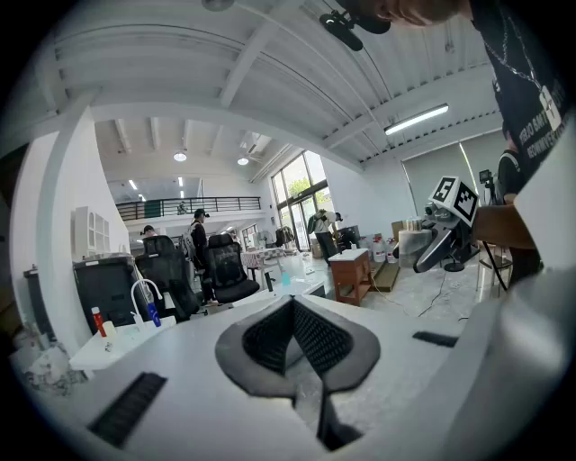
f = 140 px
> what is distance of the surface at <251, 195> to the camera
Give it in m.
7.779 m
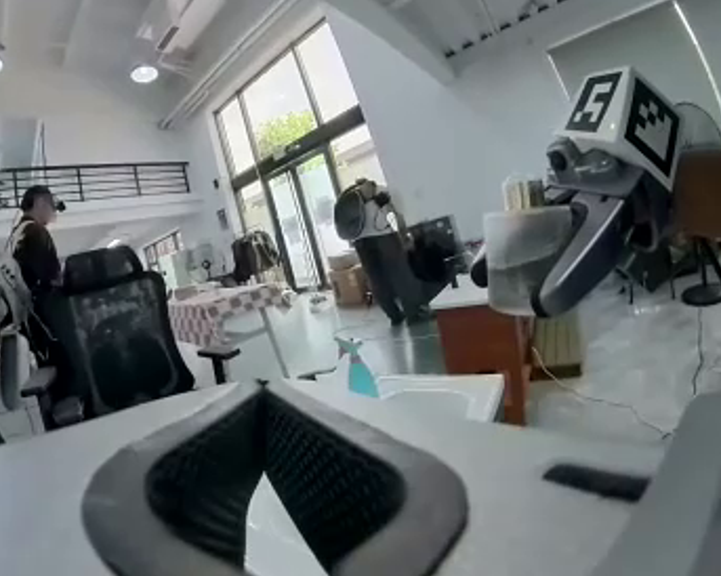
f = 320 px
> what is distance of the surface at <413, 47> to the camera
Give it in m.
2.484 m
